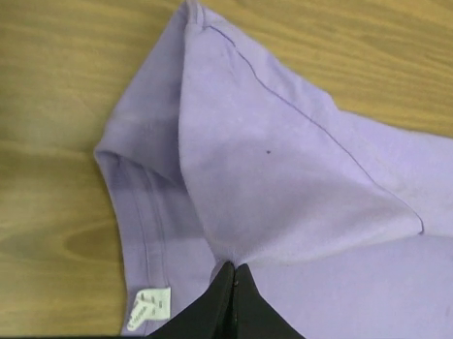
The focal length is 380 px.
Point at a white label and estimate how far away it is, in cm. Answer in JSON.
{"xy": [152, 301], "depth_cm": 25.1}
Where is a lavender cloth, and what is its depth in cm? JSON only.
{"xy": [370, 261], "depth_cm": 34.0}
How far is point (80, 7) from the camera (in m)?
0.22
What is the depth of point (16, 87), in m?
0.21
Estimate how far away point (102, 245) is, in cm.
23.8
